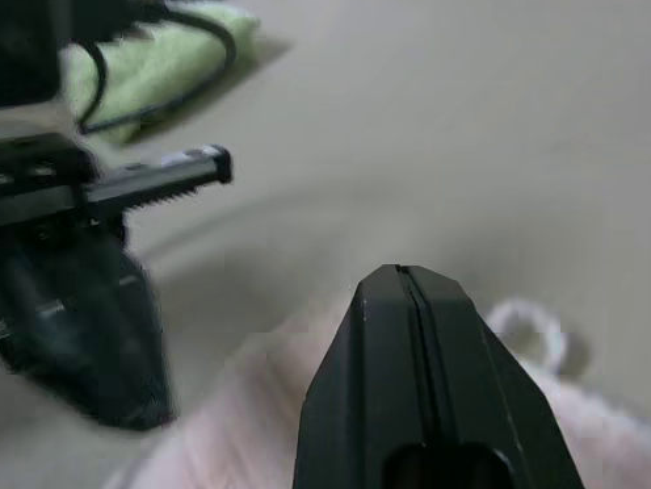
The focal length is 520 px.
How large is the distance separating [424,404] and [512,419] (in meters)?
0.011

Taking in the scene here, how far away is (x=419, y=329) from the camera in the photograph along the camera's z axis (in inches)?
2.83

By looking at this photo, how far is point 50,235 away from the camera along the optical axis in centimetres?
14.6

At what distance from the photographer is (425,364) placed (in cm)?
6.7

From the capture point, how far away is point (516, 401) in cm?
6.5

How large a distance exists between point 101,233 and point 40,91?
0.139 feet

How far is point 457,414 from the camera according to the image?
61 millimetres

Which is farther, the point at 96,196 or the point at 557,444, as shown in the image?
the point at 96,196

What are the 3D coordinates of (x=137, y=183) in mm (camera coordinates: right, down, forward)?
(-63, -21, 175)

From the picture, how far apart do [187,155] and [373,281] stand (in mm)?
128

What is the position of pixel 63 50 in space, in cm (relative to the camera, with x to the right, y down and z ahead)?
(-6.7, -5.0, 13.2)

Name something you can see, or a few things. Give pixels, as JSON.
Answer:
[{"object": "towel", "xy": [218, 464]}]

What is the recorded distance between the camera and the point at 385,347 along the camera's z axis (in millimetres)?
68

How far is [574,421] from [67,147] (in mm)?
183

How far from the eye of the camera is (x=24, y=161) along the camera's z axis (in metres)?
0.148

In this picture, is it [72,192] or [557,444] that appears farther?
[72,192]

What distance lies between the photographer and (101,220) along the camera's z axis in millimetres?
163
